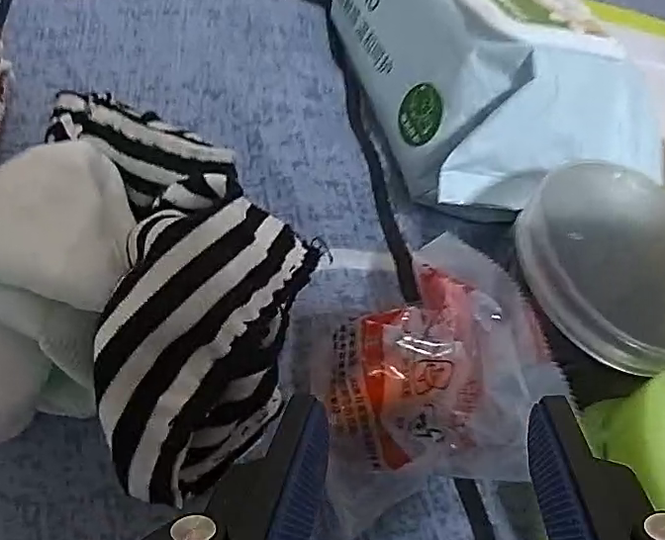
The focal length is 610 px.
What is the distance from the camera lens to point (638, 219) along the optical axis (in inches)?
6.53

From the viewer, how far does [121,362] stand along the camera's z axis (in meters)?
0.117

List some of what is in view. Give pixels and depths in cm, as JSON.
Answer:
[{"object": "pale rolled sock", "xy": [22, 278], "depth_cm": 12.8}, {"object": "black-and-white striped sock", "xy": [200, 327], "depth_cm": 12.7}]

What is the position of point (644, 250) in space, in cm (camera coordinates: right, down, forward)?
(9.0, -0.5, 16.0)

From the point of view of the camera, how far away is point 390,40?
0.758ft

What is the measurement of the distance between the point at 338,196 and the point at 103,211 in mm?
92

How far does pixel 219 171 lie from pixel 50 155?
0.051m

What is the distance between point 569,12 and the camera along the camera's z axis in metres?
0.205

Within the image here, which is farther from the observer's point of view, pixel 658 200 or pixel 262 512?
pixel 658 200

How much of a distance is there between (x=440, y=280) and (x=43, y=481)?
121mm

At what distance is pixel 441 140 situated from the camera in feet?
0.669

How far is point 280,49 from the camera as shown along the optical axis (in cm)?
25.8

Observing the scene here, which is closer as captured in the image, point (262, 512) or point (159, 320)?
point (262, 512)

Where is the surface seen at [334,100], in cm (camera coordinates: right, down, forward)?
(0.0, -7.0, 24.6)

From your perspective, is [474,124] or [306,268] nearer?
[306,268]

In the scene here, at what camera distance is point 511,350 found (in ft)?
0.499

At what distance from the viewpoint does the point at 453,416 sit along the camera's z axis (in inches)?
5.77

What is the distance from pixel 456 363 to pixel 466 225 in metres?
0.084
